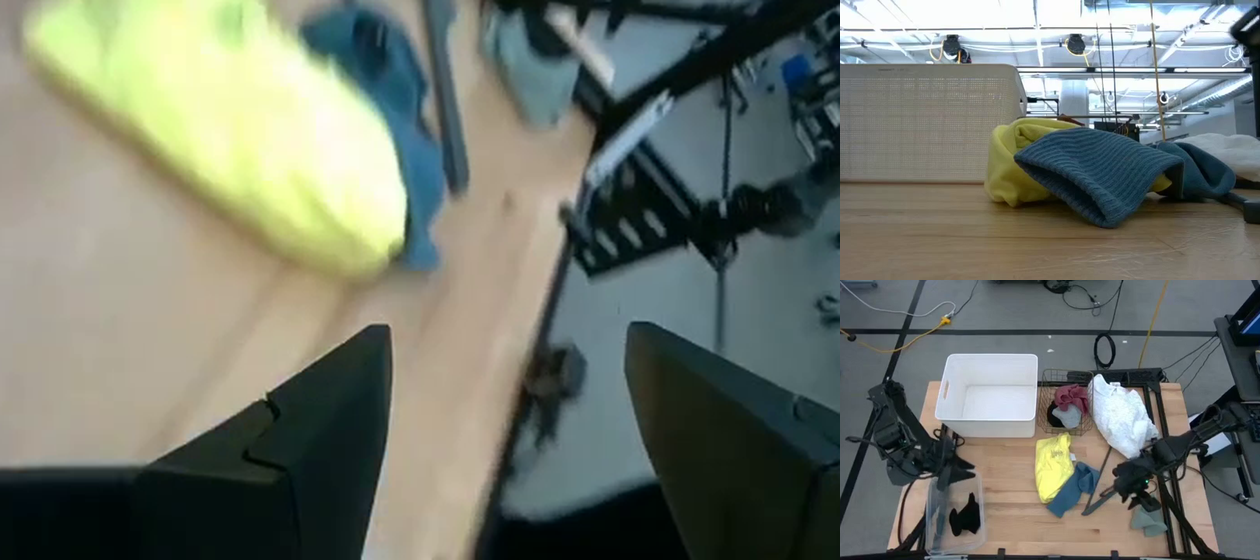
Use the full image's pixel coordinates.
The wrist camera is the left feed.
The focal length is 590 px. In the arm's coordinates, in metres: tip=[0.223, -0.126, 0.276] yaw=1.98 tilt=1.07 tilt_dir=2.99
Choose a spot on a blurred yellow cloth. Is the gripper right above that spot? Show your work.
Blurred yellow cloth: at (220, 134)
Going straight down, the gripper lands at: (75, 470)
Gap right in the image: about 0.021 m
Gap up in the image: about 0.202 m
Image right, in the arm's axes = (cos(yaw), sin(yaw)) = (cos(1.98), sin(1.98)) = (-0.398, 0.917)
Image up, in the arm's axes = (-sin(yaw), cos(yaw)) = (-0.917, -0.398)
Move = gap right * image right + gap up * image up = 0.021 * (-0.398, 0.917) + 0.202 * (-0.917, -0.398) = (-0.194, -0.061) m
Target = tip + move = (0.223, -0.126) + (-0.194, -0.061) = (0.029, -0.187) m
Distance to move = sqrt((-0.194)^2 + (-0.061)^2) = 0.203 m
Lined up (within 0.02 m)? 0.203 >= 0.02, so no
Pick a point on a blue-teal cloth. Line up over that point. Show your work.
Blue-teal cloth: at (376, 62)
Going straight down, the gripper lands at: (75, 470)
Gap right in the image: about 0.133 m
Gap up in the image: about 0.339 m
Image right, in the arm's axes = (cos(yaw), sin(yaw)) = (cos(1.98), sin(1.98)) = (-0.398, 0.917)
Image up, in the arm's axes = (-sin(yaw), cos(yaw)) = (-0.917, -0.398)
Move = gap right * image right + gap up * image up = 0.133 * (-0.398, 0.917) + 0.339 * (-0.917, -0.398) = (-0.364, -0.013) m
Target = tip + move = (0.223, -0.126) + (-0.364, -0.013) = (-0.141, -0.139) m
Distance to move = sqrt((-0.364)^2 + (-0.013)^2) = 0.364 m
Lined up already (within 0.02 m)? 0.364 >= 0.02, so no
